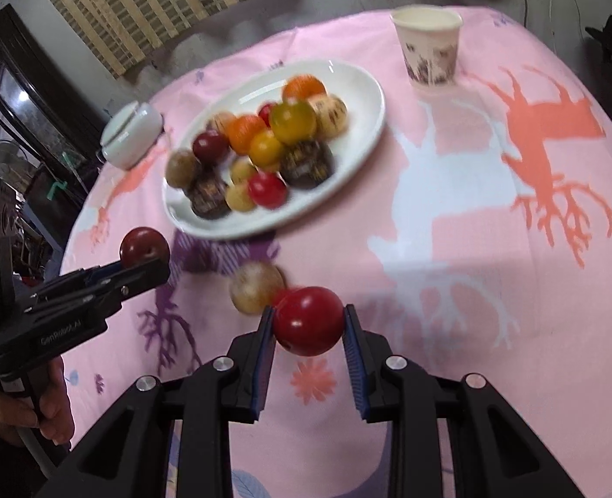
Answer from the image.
From where this photo was taken, how far away is the glossy red cherry tomato at (309,320)? 10.2 centimetres
Does pixel (203,399) lie farther from the camera than pixel (351,236)? no
How far apart, point to point, are pixel (465,58) and the glossy red cherry tomato at (309,320)? 35.4 centimetres
Between pixel (478,157) and pixel (538,226), what's closest to the camera? pixel (538,226)
In this picture, how far from the camera is pixel (242,247)? 23.2 centimetres
What's the range from the camera to pixel (456,147)? 18.9 centimetres
what is distance of pixel (465,58) to the camera 22.5 centimetres
